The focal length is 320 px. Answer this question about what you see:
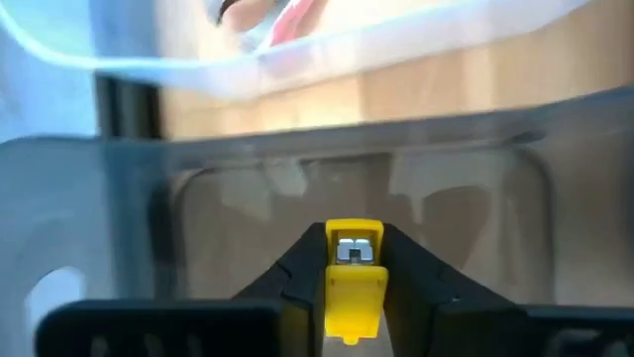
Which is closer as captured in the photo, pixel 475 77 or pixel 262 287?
pixel 262 287

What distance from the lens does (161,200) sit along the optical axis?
158 mm

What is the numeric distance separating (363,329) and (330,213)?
0.07 meters

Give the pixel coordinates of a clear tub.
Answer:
(296, 50)

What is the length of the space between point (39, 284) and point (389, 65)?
206mm

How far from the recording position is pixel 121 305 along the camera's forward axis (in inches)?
1.40

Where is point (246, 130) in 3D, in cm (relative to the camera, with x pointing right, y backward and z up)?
(-3.6, -15.5, 2.5)

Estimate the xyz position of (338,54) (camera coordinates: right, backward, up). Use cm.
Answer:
(0.9, -14.9, 6.0)

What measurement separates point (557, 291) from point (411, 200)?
0.245ft

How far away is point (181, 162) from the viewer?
0.16m

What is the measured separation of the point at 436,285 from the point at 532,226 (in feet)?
0.34

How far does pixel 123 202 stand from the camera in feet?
0.50

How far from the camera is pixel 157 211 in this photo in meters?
0.15

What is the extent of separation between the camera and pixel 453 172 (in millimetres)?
145

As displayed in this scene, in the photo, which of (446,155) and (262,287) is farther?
(446,155)

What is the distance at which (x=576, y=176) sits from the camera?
0.454 feet

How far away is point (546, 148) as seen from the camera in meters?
0.14

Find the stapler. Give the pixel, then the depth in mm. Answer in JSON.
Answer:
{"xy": [354, 283], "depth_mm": 80}
